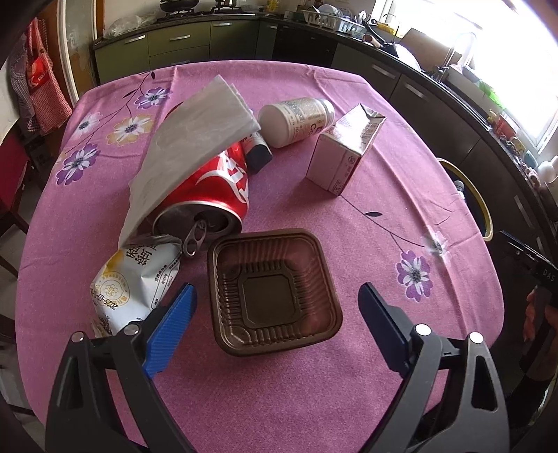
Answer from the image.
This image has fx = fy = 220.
> depth of the white tissue located at (188,146)
Use centimetres. Number only.
10.4
> depth of the brown plastic tray located at (274,291)
Use centimetres. Number only.
14.1
> depth of the white bottle located at (296,120)
Use centimetres. Number only.
18.8
> depth of the point at (403,179)
Use centimetres. Number only.
23.3
